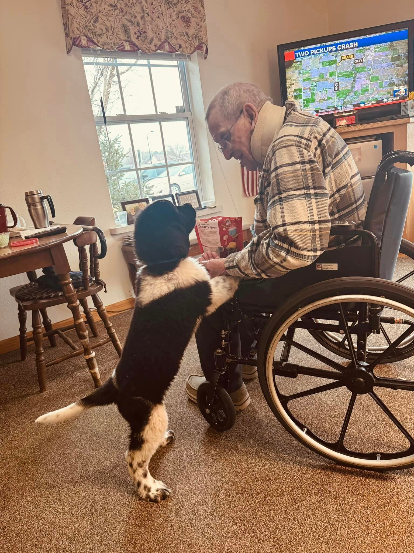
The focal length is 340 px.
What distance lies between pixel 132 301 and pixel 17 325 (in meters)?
0.85

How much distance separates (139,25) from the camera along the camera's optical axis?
250 cm

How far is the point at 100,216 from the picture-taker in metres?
2.65

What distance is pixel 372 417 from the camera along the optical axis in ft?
4.47

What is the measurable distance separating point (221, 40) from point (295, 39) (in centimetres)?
100

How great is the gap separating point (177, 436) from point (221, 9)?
3367 mm

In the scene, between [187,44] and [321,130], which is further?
[187,44]

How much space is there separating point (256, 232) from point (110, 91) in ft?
7.07

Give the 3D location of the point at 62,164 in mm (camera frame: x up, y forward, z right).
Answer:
(787, 2430, -1023)

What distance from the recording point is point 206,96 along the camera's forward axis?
3.05 m

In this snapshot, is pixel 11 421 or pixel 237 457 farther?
pixel 11 421

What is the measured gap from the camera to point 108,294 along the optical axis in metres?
2.75

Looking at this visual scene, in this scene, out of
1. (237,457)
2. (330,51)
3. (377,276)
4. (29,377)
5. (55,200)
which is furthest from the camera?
(330,51)

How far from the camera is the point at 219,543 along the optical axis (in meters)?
0.98

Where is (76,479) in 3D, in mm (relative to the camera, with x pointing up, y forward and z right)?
(-749, 1270, -481)

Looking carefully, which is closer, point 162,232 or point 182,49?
point 162,232

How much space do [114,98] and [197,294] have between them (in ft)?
7.50

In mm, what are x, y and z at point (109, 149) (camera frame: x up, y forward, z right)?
(1021, 2770, -787)

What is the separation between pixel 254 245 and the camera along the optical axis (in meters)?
1.11

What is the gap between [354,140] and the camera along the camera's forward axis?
3.06m

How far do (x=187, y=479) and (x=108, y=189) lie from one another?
2.13 m

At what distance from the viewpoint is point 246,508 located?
1.07m

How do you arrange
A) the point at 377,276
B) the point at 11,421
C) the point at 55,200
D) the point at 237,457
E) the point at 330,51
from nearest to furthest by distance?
the point at 377,276, the point at 237,457, the point at 11,421, the point at 55,200, the point at 330,51
